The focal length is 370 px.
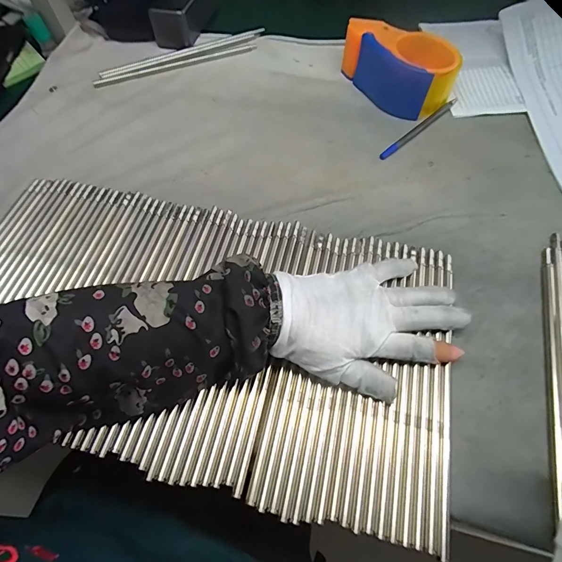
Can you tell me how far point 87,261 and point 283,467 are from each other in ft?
0.855

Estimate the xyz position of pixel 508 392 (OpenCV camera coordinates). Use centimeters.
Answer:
(17.8, 8.7, 28.8)

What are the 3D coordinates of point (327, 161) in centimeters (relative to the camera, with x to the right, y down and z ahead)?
(5.2, -13.5, 41.6)

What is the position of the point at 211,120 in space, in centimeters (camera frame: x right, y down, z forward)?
(-8.6, -19.9, 45.7)

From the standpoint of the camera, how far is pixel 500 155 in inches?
16.34

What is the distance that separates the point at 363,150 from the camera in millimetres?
421

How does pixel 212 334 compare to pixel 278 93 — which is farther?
pixel 278 93

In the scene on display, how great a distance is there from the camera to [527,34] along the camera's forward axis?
1.568 feet

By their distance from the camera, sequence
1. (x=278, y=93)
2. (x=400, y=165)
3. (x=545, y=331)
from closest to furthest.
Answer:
1. (x=545, y=331)
2. (x=400, y=165)
3. (x=278, y=93)

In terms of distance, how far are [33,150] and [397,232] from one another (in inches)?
17.05

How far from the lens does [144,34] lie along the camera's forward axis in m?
0.545

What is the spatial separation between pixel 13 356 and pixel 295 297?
0.572 ft

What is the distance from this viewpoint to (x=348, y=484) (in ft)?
0.837

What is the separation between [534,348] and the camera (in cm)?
30.3

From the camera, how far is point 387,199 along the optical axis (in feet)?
1.263

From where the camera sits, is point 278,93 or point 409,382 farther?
point 278,93

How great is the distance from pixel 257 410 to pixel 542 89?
1.667ft

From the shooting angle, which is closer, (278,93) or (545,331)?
(545,331)

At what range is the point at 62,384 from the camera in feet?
0.714

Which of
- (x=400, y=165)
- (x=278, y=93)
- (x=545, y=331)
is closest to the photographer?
(x=545, y=331)

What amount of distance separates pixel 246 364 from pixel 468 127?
0.392 meters

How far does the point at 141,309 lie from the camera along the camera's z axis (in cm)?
23.5
